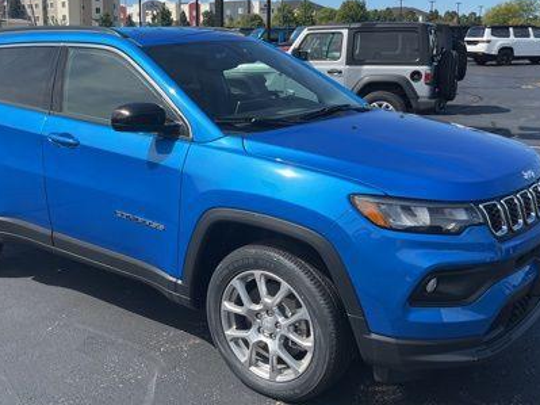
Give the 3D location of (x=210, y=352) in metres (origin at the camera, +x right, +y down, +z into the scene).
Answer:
(-0.33, 0.82, 3.75)

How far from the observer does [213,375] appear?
3515mm

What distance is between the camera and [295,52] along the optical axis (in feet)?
39.7

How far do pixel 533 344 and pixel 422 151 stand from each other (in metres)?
1.43

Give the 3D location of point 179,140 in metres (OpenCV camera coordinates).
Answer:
(-0.46, -0.32, 3.39)

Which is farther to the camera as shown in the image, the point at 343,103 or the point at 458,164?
the point at 343,103

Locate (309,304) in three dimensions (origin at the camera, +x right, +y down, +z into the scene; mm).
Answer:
(170, 448, 3048)

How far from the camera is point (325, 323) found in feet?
9.90

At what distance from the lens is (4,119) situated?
421 cm

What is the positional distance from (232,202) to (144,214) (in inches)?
24.5

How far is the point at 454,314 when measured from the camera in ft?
9.38

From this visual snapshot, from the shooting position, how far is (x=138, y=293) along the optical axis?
14.8 ft

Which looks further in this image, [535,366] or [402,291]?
[535,366]

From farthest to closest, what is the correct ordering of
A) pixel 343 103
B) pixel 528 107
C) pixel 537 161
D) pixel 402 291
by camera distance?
pixel 528 107 → pixel 343 103 → pixel 537 161 → pixel 402 291

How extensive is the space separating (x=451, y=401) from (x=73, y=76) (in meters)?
2.74

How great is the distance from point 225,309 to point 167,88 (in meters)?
1.20

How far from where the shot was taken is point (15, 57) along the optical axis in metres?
4.40

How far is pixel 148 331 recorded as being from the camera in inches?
157

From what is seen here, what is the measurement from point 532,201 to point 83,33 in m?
2.71

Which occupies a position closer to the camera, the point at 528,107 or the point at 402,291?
the point at 402,291

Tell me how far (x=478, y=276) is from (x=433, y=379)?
2.92 feet

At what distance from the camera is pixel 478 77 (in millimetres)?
24640

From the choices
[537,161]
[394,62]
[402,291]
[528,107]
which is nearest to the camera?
[402,291]
